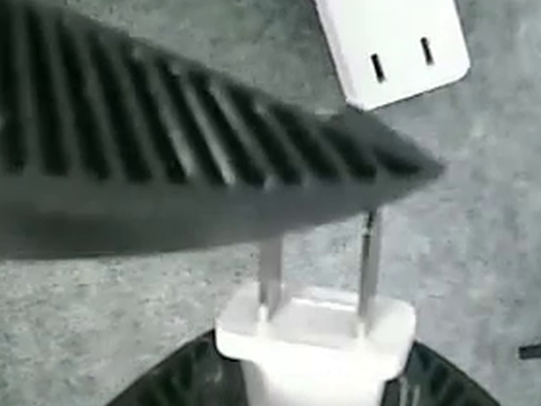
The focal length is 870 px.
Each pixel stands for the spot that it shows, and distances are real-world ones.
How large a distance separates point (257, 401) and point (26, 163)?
0.186 feet

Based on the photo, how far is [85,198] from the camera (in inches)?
2.93

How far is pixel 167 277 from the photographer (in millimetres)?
243

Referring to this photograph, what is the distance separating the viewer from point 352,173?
0.090 metres

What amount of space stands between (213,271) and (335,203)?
0.158 metres

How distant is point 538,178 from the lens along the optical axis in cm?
23.2

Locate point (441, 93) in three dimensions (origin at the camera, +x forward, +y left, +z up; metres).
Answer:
(0.224, -0.044, 0.029)

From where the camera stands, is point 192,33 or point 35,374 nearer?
point 192,33

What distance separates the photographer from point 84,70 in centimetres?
7.9

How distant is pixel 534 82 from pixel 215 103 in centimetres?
16.0

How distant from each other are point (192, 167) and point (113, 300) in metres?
0.173

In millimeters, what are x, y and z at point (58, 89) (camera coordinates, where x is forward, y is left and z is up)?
(76, 18, 10)

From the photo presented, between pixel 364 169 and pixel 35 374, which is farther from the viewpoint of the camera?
pixel 35 374

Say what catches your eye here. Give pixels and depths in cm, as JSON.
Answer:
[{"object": "white two-prong plug", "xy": [312, 360], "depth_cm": 11.4}, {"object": "white outlet socket", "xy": [385, 12], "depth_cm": 19.7}]

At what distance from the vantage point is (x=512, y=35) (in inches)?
8.61

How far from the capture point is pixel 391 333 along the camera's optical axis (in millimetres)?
118

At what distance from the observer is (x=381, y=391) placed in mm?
114

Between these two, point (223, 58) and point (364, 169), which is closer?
point (364, 169)
